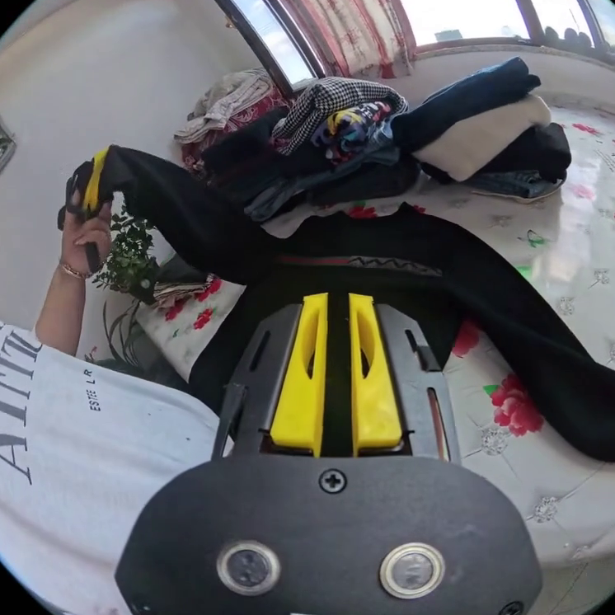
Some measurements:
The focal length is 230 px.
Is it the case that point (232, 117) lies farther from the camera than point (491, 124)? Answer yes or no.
Yes
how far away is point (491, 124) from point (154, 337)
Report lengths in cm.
Around 138.2 centimeters
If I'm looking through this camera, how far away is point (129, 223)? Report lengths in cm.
Around 95.2 centimeters
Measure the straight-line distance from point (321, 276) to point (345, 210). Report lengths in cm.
Around 32.1 centimeters
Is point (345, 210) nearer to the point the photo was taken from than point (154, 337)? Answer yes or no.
Yes
